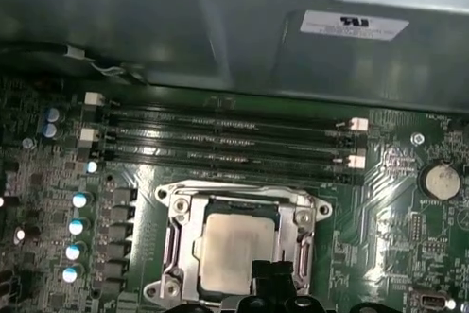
Operator: How wide is the round coin battery seen at (442, 179), for grasping purposes?
Robot: 23 millimetres.
Operator: What's the depth of the metal cover seen at (306, 248) in this frame?
Robot: 210 millimetres.
Operator: How far are the chip seen at (237, 238) and the metal cover seen at (306, 248) from each other?
Robot: 39 millimetres.
